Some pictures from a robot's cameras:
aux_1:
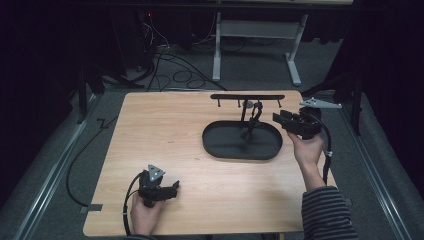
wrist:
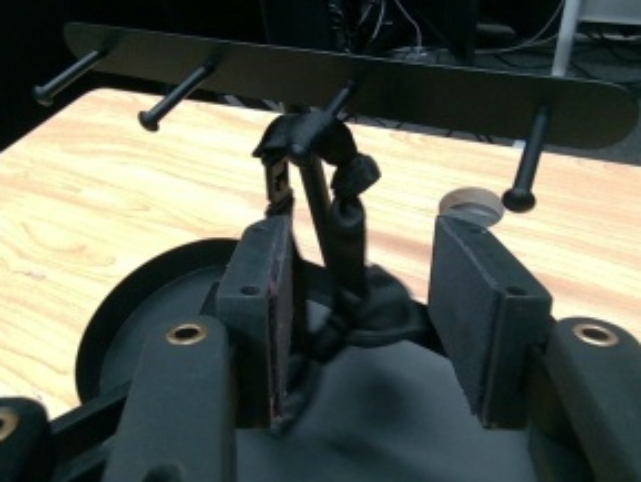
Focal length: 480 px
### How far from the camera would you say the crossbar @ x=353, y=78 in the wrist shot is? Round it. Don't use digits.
Seventeen centimetres.

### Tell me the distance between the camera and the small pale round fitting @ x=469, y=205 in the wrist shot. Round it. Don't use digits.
Thirty-eight centimetres.

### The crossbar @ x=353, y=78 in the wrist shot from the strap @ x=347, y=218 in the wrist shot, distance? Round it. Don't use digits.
Five centimetres.

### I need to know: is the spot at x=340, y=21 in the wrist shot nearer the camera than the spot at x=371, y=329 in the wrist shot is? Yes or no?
No.

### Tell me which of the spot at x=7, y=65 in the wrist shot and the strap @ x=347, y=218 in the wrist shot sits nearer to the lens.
The strap @ x=347, y=218 in the wrist shot.

